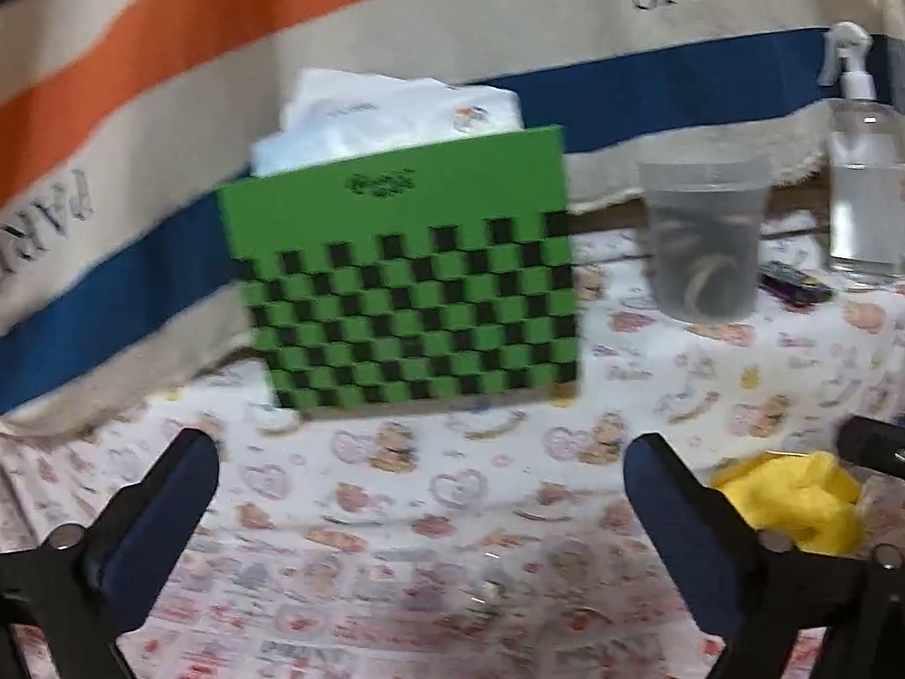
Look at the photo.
Measured across, the green checkered box comes to 6.7 inches.
The camera depth at the translucent grey container is 9.9 inches.
